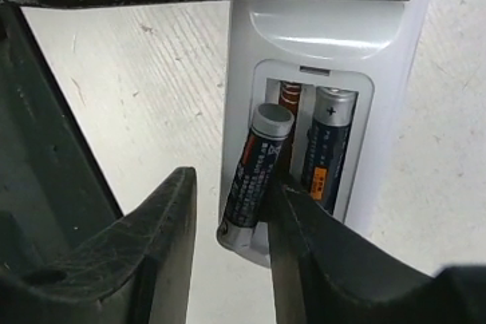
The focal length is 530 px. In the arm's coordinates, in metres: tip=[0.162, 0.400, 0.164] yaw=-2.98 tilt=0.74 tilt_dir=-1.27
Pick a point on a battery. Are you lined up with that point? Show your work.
Battery: at (334, 105)
Spot straight below the gripper: (230, 179)
Error right in the image ≈ 0.027 m
Error up in the image ≈ 0.025 m
Image right, in the arm's axes = (cos(yaw), sin(yaw)) = (cos(-2.98), sin(-2.98)) = (-0.987, -0.161)
Image up, in the arm's axes = (-sin(yaw), cos(yaw)) = (0.161, -0.987)
Move = error right × image right + error up × image up = 0.027 × (-0.987, -0.161) + 0.025 × (0.161, -0.987) = (-0.023, -0.029) m
Goal = tip + move = (0.162, 0.400) + (-0.023, -0.029) = (0.139, 0.371) m
Distance to move = √((-0.023)² + (-0.029)²) = 0.037 m
Lined up (within 0.02 m)? 0.037 ≥ 0.02, so no
